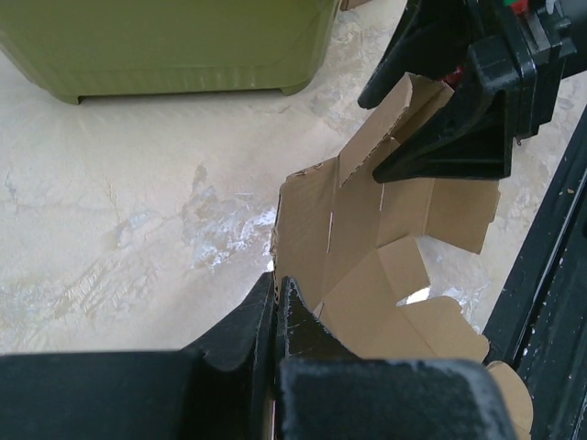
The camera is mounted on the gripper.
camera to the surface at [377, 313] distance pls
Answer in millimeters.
About 323 mm from the camera.
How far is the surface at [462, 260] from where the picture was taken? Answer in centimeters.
The surface at [462, 260] sits about 37.6 cm away.
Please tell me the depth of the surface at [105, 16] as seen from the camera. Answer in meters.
About 0.299 m from the camera.
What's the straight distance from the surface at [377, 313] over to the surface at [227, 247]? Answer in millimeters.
157 mm
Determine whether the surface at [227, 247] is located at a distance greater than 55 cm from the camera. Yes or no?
no
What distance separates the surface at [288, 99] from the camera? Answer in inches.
Its depth is about 17.2 in.
